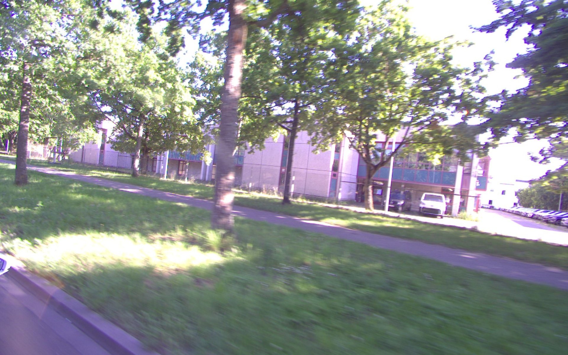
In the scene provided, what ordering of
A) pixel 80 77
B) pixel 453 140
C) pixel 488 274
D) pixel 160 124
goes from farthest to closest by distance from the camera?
1. pixel 160 124
2. pixel 453 140
3. pixel 80 77
4. pixel 488 274

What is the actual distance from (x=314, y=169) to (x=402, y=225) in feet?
57.2

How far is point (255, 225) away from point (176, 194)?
7761 mm

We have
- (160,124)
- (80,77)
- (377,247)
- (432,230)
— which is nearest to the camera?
(377,247)

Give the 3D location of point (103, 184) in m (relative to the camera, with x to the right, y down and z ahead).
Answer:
(-9.23, -0.05, 14.82)

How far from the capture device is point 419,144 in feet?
45.1

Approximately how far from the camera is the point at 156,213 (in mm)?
8070

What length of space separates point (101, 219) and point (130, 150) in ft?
74.6

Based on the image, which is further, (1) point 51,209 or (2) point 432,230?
(2) point 432,230

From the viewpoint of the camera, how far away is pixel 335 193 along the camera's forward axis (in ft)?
91.7

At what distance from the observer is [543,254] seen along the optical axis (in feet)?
26.7

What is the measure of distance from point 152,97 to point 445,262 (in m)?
17.3

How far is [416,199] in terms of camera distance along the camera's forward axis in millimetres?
30221

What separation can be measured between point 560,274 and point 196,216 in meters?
8.74

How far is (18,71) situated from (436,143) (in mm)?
16438

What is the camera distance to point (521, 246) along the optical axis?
944 cm

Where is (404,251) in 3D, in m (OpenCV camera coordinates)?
(2.87, 1.54, 7.03)

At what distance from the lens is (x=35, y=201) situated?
294 inches

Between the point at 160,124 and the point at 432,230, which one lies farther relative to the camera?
the point at 160,124

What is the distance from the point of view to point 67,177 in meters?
16.6

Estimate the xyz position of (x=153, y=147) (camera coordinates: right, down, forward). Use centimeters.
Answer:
(-1046, -288, 2311)

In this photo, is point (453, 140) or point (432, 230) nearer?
point (432, 230)

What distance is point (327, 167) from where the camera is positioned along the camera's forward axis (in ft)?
90.6
